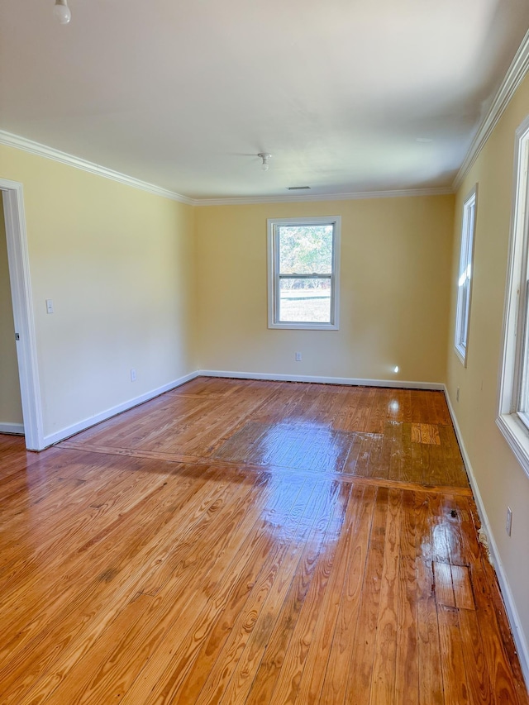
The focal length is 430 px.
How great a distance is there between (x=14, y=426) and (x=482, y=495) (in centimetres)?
395

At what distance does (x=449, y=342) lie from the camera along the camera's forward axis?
5.23 metres

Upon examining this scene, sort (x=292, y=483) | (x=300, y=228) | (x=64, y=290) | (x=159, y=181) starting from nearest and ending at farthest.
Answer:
1. (x=292, y=483)
2. (x=64, y=290)
3. (x=159, y=181)
4. (x=300, y=228)

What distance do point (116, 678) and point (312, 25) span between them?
2640mm

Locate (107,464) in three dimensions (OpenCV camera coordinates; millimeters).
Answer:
(-1226, 880, 3391)

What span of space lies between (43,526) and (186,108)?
2646 mm

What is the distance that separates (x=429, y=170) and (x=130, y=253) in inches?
126

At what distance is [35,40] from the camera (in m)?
1.90

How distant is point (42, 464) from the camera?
340cm

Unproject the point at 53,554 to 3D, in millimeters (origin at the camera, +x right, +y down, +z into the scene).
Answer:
(-1110, 1065, 2277)

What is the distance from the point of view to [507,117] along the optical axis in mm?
2404

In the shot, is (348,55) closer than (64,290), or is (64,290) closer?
(348,55)

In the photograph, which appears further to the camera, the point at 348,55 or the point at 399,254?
the point at 399,254

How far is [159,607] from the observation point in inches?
75.0

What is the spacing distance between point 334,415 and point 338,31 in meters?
3.43

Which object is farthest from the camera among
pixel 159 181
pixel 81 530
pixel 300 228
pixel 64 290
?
pixel 300 228

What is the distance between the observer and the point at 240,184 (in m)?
4.91

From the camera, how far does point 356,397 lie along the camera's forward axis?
5.21 metres

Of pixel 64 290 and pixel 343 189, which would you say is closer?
pixel 64 290

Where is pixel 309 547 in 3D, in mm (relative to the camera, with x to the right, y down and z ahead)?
(241, 1044, 2318)

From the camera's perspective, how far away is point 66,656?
1663mm

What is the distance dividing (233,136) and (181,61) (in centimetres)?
115

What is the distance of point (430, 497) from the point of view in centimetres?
283
